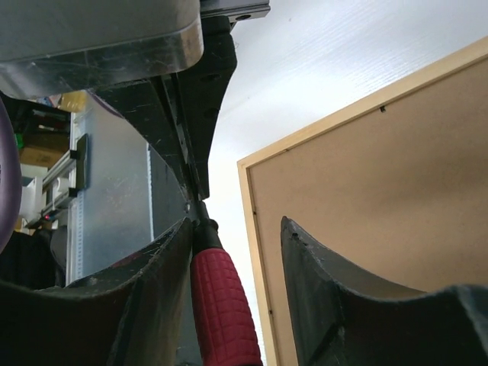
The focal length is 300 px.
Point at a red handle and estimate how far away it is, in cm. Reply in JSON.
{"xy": [227, 339], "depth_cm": 10.3}
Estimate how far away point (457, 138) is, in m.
0.260
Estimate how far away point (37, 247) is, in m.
0.961
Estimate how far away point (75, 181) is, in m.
0.845
